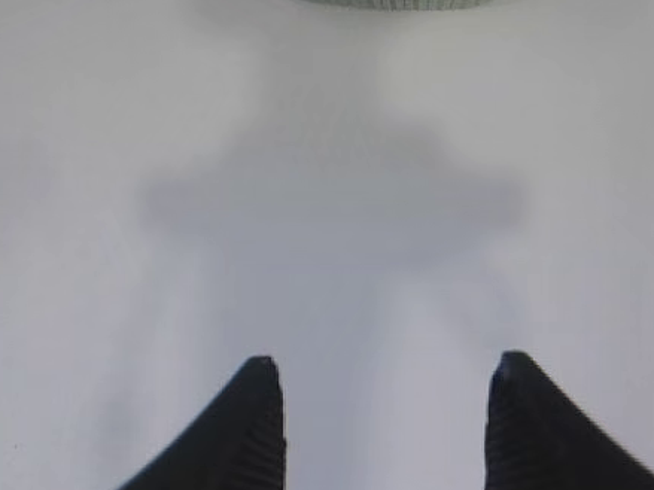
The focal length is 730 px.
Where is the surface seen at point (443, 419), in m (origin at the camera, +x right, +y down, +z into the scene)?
(0.050, 0.074, 0.312)

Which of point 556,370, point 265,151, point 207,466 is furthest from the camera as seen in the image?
point 265,151

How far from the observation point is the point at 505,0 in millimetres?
334

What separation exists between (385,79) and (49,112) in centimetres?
15.7

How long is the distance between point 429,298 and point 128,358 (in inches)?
5.29

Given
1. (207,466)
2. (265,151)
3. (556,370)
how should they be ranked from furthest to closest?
(265,151) → (556,370) → (207,466)

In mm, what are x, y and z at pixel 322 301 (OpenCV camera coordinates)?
(-2, 25, 325)

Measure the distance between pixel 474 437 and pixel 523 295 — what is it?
0.064 metres

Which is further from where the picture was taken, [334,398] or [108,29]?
[108,29]

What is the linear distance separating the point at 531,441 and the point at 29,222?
30.4 cm

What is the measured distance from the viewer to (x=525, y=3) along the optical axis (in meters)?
0.333

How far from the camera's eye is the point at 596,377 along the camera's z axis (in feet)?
1.004

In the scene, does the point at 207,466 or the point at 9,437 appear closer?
the point at 207,466

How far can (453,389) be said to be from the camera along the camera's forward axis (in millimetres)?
313

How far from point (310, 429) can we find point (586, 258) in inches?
5.54

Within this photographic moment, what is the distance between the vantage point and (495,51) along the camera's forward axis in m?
0.332

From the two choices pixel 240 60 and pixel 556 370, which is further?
pixel 240 60

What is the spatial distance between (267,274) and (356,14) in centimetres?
12.9

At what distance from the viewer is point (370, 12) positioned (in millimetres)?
341

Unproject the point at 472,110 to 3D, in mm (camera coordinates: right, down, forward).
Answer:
(67, -61, 329)

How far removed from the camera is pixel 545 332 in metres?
0.311

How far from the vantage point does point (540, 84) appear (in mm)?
327

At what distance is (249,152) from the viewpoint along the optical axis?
0.339 metres
